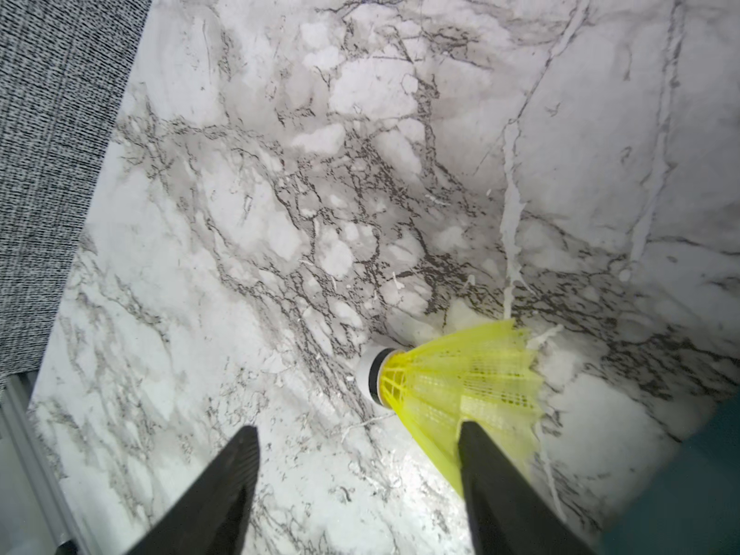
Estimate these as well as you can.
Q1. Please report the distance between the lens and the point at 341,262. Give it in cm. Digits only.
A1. 18.6

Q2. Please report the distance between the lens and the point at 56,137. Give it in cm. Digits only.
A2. 31.7

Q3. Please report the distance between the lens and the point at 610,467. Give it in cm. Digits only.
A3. 13.3

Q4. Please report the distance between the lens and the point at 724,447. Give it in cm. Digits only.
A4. 11.9

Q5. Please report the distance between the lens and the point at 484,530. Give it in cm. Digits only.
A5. 8.4

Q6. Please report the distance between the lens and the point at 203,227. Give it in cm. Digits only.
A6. 23.7

